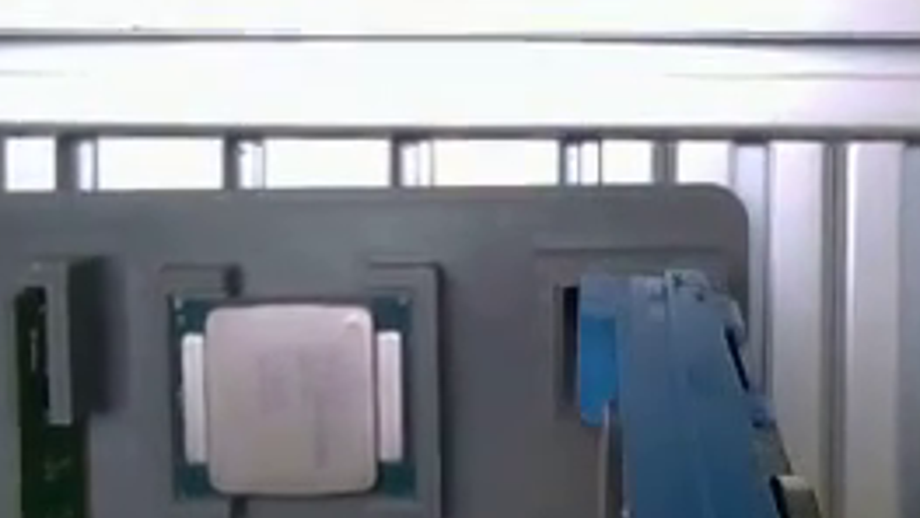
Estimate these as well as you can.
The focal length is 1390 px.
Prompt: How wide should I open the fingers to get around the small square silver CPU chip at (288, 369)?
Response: 38 mm

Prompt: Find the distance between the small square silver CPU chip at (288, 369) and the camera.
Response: 312 mm

